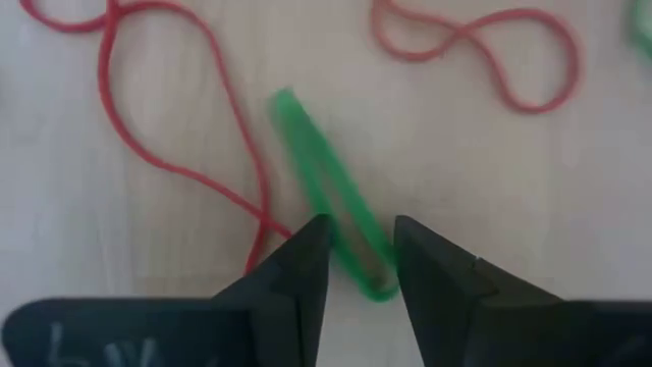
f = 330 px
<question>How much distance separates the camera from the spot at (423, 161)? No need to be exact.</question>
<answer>11cm</answer>
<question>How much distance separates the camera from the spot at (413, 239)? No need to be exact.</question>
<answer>9cm</answer>
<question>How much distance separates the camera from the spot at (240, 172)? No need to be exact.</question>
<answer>10cm</answer>
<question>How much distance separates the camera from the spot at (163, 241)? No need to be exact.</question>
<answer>10cm</answer>
